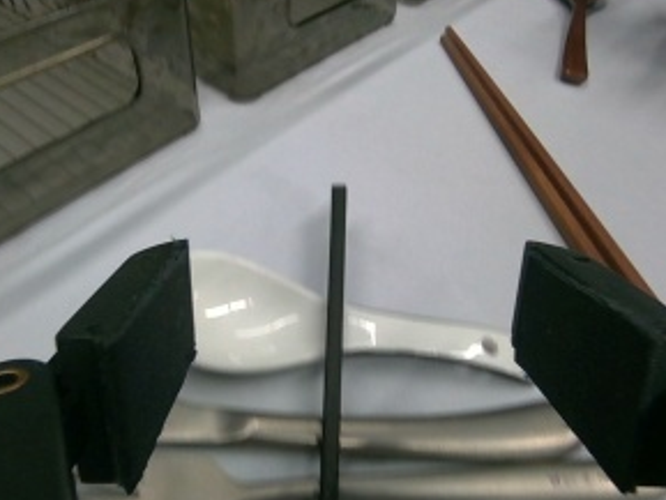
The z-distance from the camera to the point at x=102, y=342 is 6.3 centimeters.
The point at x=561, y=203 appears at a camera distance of 23.0 centimeters.
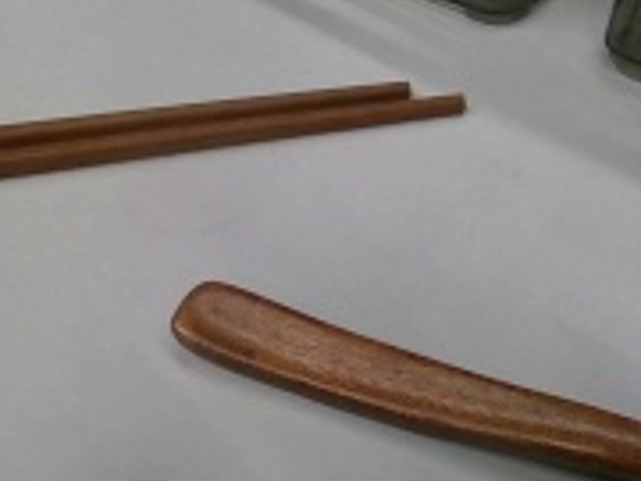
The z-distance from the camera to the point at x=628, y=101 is 19.7 centimeters.
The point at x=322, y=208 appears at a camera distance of 18.1 centimeters.
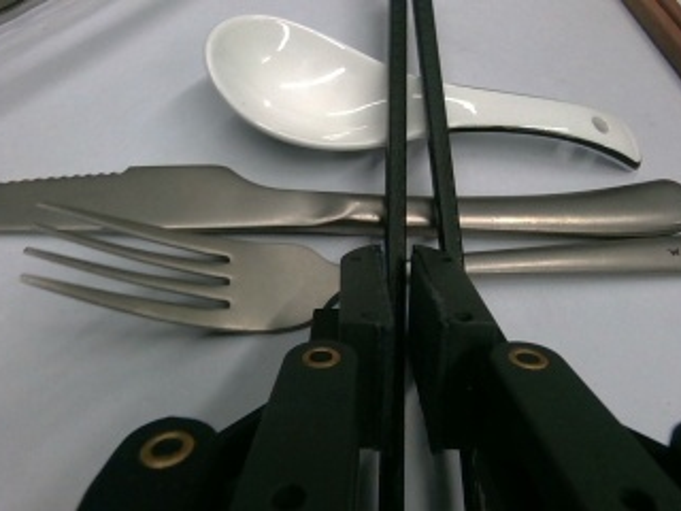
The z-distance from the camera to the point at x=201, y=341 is 10.6 centimeters.
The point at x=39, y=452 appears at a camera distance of 9.3 centimeters.
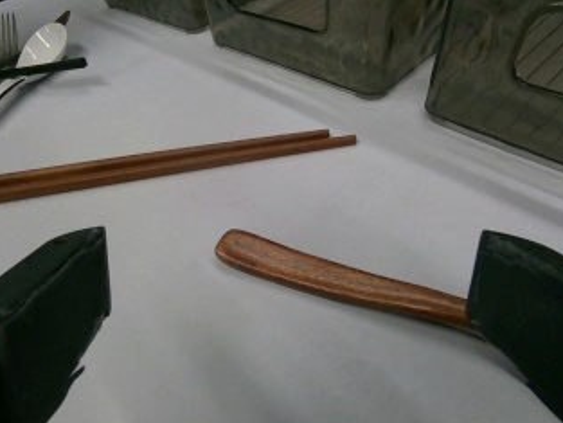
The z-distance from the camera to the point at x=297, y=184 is 18.9 centimeters.
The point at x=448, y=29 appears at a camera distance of 17.6 centimeters.
